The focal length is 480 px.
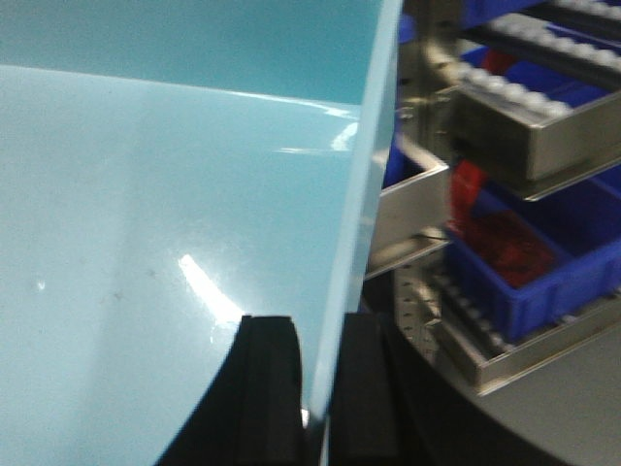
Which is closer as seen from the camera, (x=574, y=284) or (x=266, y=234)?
(x=266, y=234)

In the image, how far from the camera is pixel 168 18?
0.224 metres

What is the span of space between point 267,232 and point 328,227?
0.028 m

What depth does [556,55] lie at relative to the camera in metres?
0.664

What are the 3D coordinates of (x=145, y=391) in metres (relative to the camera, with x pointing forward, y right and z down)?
(0.204, -0.070, 0.074)

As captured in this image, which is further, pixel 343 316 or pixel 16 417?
pixel 16 417

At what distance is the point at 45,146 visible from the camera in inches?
9.23

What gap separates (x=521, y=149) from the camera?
0.565m

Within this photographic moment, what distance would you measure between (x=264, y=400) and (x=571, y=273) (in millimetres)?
915

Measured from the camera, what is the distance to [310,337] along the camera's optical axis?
0.650 feet

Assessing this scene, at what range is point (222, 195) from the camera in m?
0.226

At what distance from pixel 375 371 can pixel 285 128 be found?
161 mm

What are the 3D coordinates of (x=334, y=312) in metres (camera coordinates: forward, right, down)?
(0.111, 0.006, 0.022)

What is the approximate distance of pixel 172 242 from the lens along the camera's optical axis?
0.222 meters

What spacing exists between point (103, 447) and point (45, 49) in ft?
0.615

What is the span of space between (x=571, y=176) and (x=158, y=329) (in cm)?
56.3

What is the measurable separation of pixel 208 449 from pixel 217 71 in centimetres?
19.7

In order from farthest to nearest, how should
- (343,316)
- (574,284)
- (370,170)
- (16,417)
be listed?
(574,284)
(16,417)
(370,170)
(343,316)

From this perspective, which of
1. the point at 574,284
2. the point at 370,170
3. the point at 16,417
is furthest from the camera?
the point at 574,284

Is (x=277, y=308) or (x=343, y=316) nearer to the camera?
(x=343, y=316)

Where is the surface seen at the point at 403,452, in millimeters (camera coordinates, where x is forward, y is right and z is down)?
(74, 14, 36)

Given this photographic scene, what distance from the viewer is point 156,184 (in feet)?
0.747

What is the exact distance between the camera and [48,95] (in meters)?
0.244
